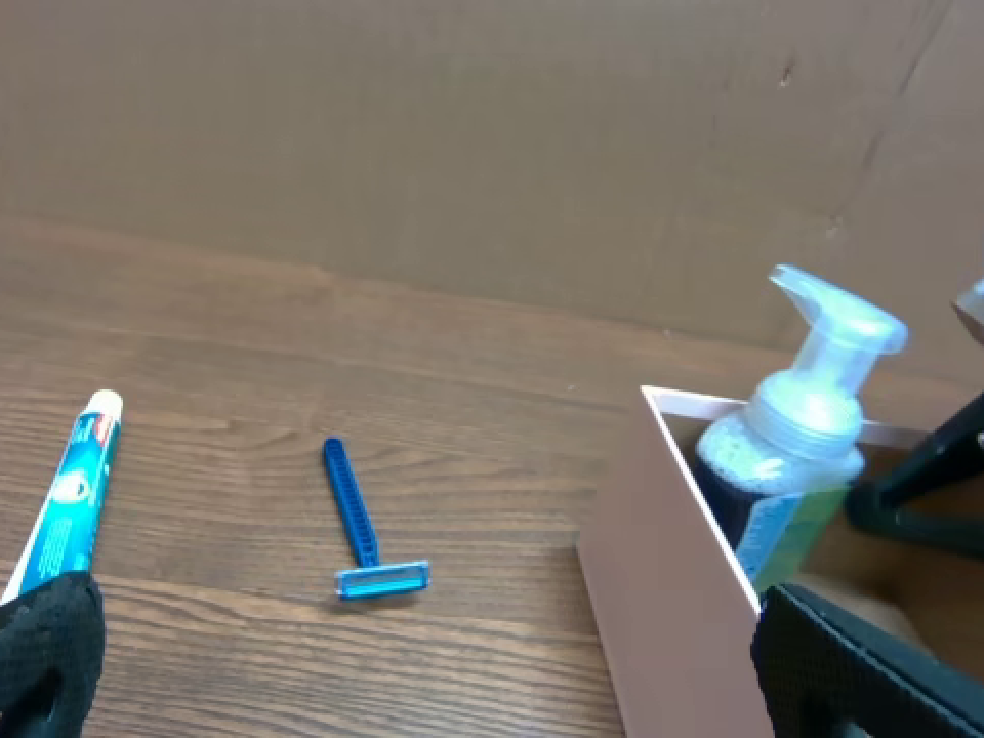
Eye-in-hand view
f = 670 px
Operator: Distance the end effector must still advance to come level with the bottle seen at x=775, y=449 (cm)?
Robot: 15.8 cm.
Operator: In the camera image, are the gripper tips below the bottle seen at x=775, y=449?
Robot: Yes.
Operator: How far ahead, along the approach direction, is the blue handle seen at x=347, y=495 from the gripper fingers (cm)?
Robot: 21.5 cm.
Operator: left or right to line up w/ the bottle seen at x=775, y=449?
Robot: Right.
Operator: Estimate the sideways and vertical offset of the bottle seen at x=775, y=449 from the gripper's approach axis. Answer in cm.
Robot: Right 13.9 cm; down 7.5 cm.
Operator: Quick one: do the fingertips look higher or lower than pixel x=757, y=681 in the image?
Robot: Higher.
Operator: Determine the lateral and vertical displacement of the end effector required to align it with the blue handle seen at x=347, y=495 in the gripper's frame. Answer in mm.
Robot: Left 46 mm; down 140 mm.
